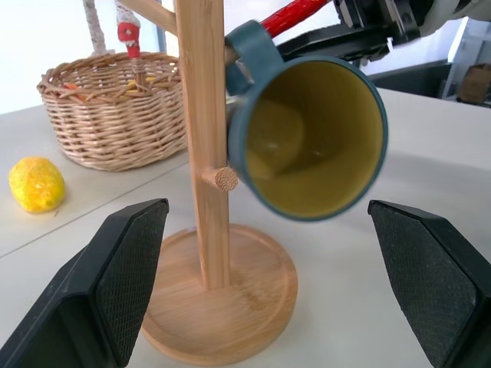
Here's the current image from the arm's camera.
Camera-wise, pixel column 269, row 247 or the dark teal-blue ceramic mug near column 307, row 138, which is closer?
the dark teal-blue ceramic mug near column 307, row 138

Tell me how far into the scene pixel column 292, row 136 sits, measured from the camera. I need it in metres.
0.20 metres

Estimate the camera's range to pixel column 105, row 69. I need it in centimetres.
48 centimetres

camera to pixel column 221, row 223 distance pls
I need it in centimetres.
20 centimetres

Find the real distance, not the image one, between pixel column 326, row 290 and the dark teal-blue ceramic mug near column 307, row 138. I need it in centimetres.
13 centimetres

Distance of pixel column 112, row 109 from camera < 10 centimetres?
no

